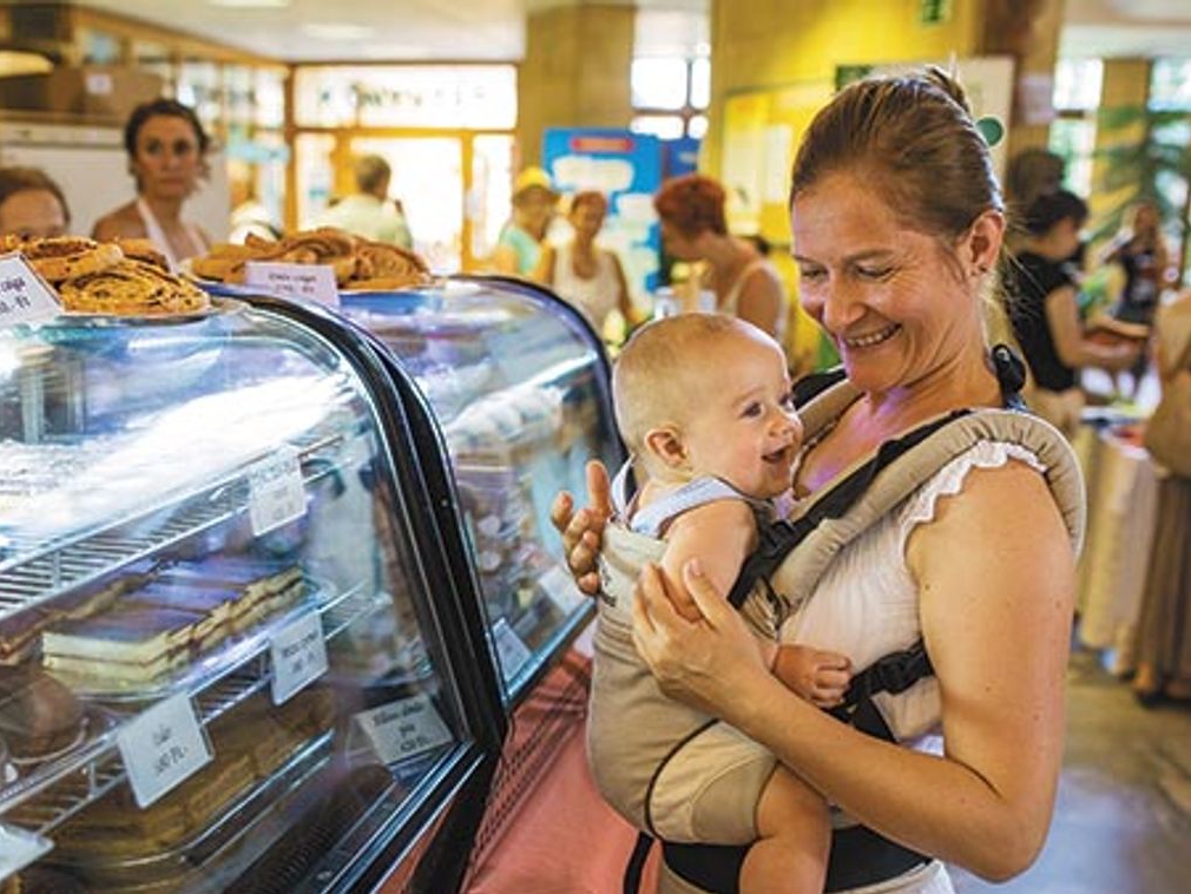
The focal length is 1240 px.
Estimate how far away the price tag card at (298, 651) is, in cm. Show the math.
Opposite edges: (313, 610), (276, 704)
Real span ≈ 14.3 cm
Span in pixels = √((313 - 276)² + (704 - 610)²) = 101 px
Distance = focal length × real span / span in pixels = 1240 × 14.3 / 101 = 175.6 cm
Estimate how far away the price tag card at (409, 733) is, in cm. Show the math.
Opposite edges: (368, 741), (441, 716)
Real span ≈ 11.3 cm
Span in pixels = √((441 - 368)² + (741 - 716)²) = 77 px
Distance = focal length × real span / span in pixels = 1240 × 11.3 / 77 = 182.0 cm
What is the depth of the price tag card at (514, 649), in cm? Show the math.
Opposite edges: (500, 618), (515, 676)
Real span ≈ 10.6 cm
Span in pixels = √((515 - 500)² + (676 - 618)²) = 60 px
Distance = focal length × real span / span in pixels = 1240 × 10.6 / 60 = 219.1 cm
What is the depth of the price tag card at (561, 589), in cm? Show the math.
Opposite edges: (544, 572), (578, 608)
Real span ≈ 10.3 cm
Span in pixels = √((578 - 544)² + (608 - 572)²) = 50 px
Distance = focal length × real span / span in pixels = 1240 × 10.3 / 50 = 255.4 cm
